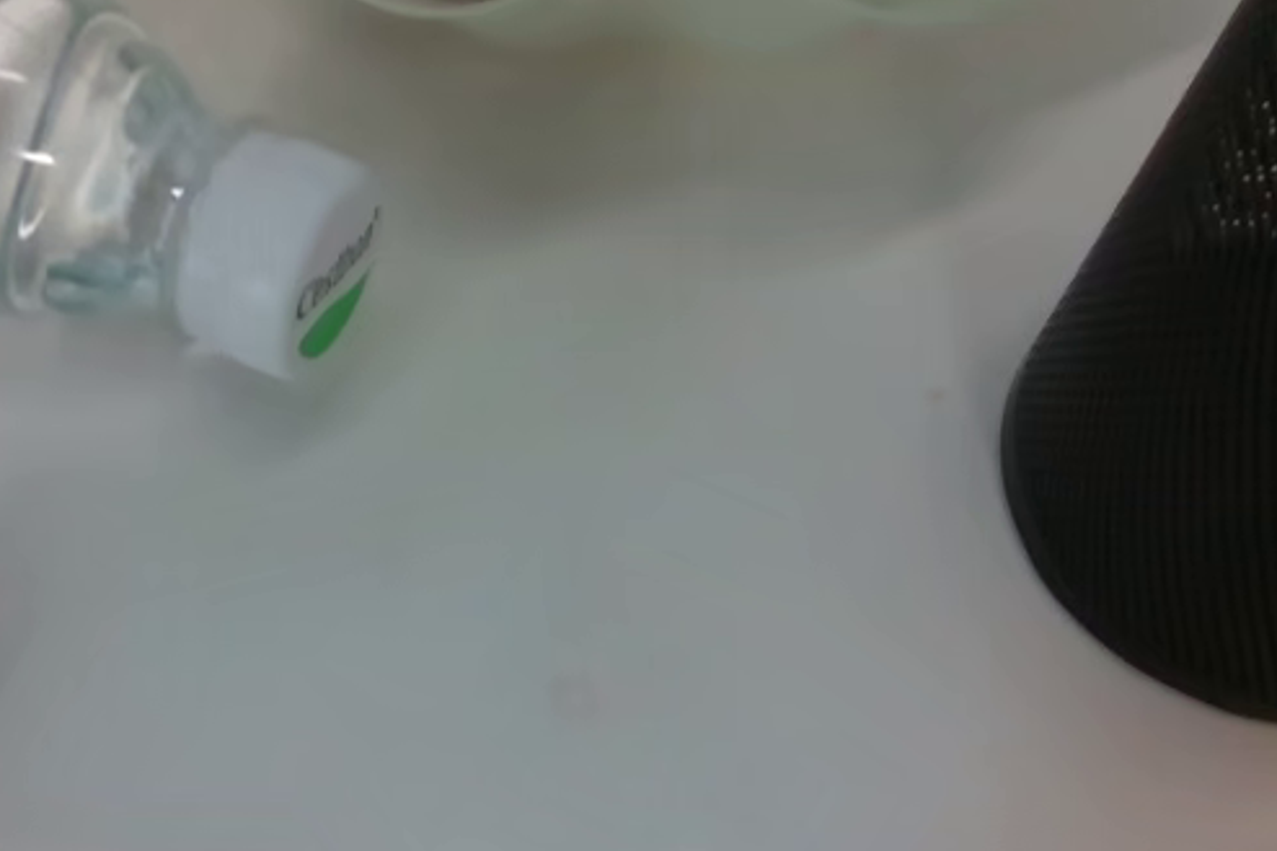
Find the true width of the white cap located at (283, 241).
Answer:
27 mm
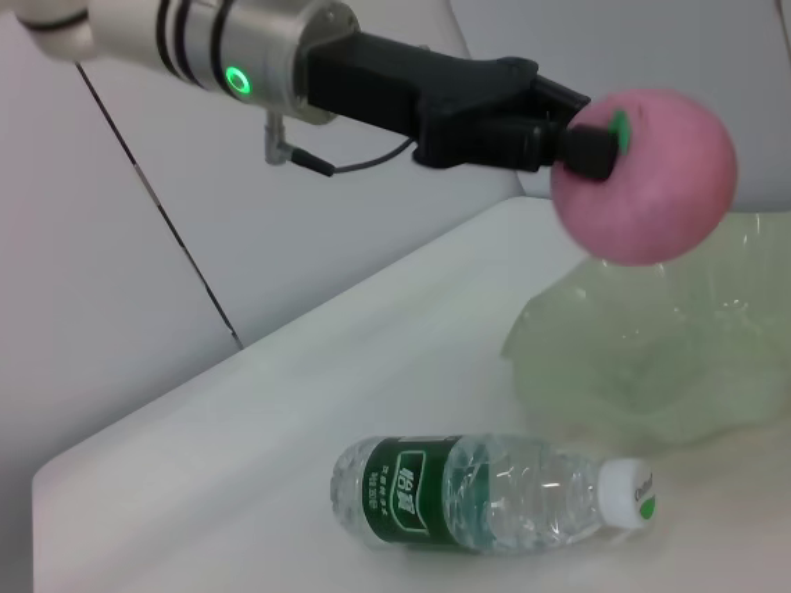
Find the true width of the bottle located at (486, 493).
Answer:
59 mm
